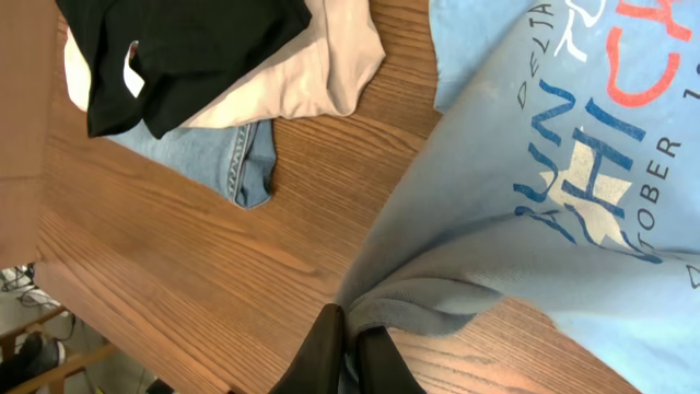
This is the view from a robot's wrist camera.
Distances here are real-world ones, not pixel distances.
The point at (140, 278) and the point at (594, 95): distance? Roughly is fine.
531 mm
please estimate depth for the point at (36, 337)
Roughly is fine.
1734 mm
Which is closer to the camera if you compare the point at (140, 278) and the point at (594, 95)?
the point at (594, 95)
